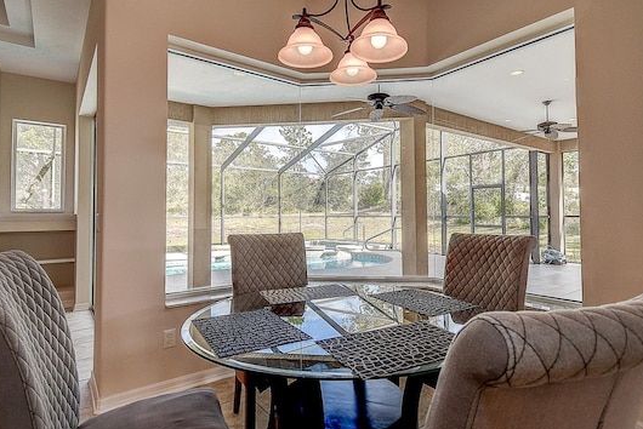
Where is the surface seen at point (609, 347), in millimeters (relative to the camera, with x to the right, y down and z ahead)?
(414, 191, 527)

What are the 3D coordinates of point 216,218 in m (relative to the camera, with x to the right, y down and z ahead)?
(-0.95, 0.04, 3.53)

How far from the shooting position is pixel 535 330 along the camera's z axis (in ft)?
1.68

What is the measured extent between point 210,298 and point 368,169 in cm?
241

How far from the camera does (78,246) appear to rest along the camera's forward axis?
15.3ft

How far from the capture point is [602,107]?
2061 mm

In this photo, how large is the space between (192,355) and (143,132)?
61.8 inches

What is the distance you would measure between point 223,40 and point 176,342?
2228 millimetres

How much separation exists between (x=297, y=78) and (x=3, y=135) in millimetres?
3842

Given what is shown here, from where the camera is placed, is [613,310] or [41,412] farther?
[41,412]

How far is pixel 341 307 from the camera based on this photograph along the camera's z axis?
196cm

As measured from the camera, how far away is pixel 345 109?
4287 mm

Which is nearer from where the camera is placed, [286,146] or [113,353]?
[113,353]

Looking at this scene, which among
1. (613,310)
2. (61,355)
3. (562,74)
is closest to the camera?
(613,310)

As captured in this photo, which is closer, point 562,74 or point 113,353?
point 113,353

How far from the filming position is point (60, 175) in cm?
514

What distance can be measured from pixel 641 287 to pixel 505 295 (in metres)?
0.68

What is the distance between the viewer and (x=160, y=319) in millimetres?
2623

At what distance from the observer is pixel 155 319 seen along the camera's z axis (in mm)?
2601

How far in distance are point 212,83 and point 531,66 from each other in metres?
2.90

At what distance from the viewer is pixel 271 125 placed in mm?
3905

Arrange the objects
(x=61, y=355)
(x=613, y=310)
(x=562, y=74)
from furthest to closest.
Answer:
1. (x=562, y=74)
2. (x=61, y=355)
3. (x=613, y=310)

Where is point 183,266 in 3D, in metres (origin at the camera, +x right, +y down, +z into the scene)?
(-1.10, 0.41, 3.12)
